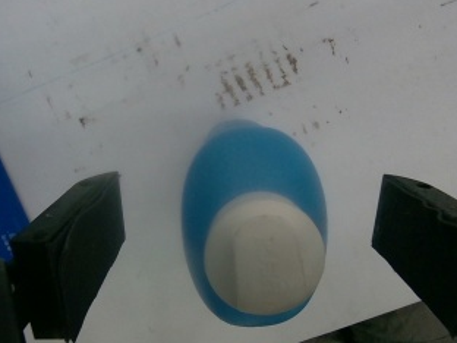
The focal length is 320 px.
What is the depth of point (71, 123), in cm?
26.8
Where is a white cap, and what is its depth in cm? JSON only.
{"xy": [265, 248], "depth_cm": 7.8}
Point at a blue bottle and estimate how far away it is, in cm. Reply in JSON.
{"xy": [255, 219], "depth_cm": 7.9}
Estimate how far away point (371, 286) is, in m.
0.286
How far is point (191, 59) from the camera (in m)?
0.260
